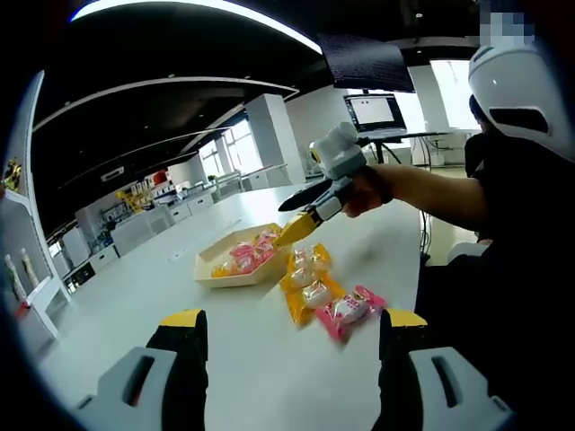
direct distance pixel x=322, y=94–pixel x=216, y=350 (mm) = 5354
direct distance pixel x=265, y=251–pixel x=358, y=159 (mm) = 208
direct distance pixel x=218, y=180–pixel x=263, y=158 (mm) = 1961
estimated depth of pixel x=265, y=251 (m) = 0.309
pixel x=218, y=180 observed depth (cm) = 275.4
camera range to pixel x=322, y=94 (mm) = 4193
